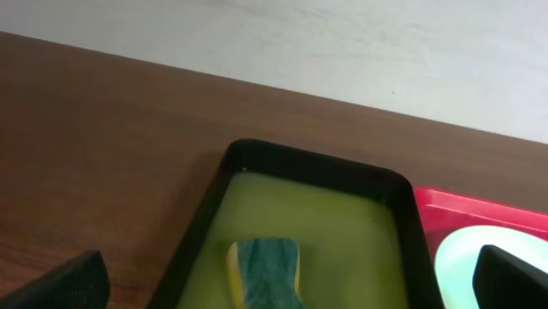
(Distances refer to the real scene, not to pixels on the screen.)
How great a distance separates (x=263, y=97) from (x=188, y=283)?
36.0 centimetres

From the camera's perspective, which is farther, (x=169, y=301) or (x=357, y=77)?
(x=357, y=77)

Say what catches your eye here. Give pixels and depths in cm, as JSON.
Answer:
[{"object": "sponge", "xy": [270, 291], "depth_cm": 27.1}]

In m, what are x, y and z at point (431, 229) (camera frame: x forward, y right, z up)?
(0.378, 0.162, -0.077)

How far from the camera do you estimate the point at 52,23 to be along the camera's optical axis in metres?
0.625

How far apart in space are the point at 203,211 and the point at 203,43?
378 millimetres

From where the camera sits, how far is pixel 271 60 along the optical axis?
605mm

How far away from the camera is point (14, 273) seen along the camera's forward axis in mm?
273

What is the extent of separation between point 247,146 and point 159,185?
9.5cm

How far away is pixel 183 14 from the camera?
1.918ft

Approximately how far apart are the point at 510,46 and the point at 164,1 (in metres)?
0.537

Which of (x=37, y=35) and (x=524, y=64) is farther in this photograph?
(x=37, y=35)

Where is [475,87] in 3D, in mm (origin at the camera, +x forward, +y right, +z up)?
(581, 326, 108)

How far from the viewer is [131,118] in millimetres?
471

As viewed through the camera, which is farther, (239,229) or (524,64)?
(524,64)

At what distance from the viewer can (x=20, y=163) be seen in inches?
14.53

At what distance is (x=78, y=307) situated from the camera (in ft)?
0.286

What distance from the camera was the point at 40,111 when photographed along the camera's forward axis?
450 mm
